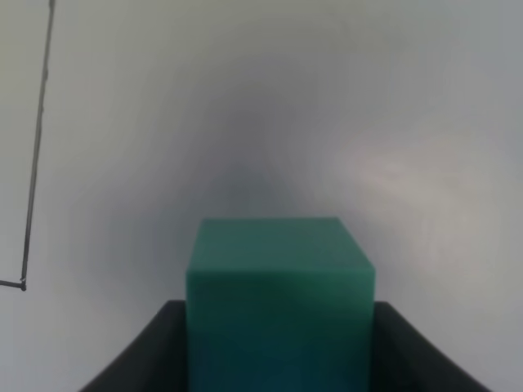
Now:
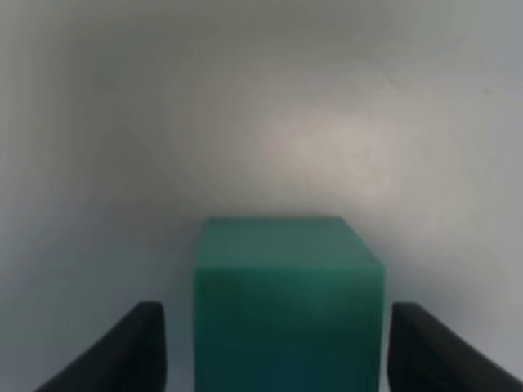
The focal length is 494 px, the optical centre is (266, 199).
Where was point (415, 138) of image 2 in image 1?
[358, 56]
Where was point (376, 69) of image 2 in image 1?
[342, 12]
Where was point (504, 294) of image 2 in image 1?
[395, 166]
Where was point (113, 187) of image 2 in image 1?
[186, 50]
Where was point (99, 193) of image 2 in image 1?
[178, 51]
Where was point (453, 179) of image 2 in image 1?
[376, 86]
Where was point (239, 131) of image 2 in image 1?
[260, 31]
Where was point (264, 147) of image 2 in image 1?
[272, 44]
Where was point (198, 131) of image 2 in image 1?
[239, 27]
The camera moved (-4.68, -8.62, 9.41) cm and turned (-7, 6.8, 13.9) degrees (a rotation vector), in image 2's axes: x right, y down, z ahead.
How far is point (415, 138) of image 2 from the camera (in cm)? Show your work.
In image 1: (358, 56)
Lens distortion: small
Without the rotation = (358, 56) rotated by (7, -6.8, -13.9) degrees = (256, -21)
Parallax in x = 256 − 415 = -159 px
Pixels from centre = 256 − 266 = -10 px
Depth = (focal length × move right − pixels from centre × move ahead) ÷ parallax = (494 × (-4.68) − (-10) × 9.41) ÷ (-159) = (-2311.92 − (-94.1)) ÷ (-159) = -2217.82 ÷ (-159) = 13.9 cm
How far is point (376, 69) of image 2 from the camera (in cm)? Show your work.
In image 1: (342, 12)
Lens distortion: small
Without the rotation = (342, 12) rotated by (7, -6.8, -13.9) degrees = (229, -65)
Parallax in x = 229 − 376 = -147 px
Pixels from centre = 229 − 266 = -37 px
Depth = (focal length × move right − pixels from centre × move ahead) ÷ parallax = (494 × (-4.68) − (-37) × 9.41) ÷ (-147) = (-2311.92 − (-348.17)) ÷ (-147) = -1963.75 ÷ (-147) = 13.4 cm
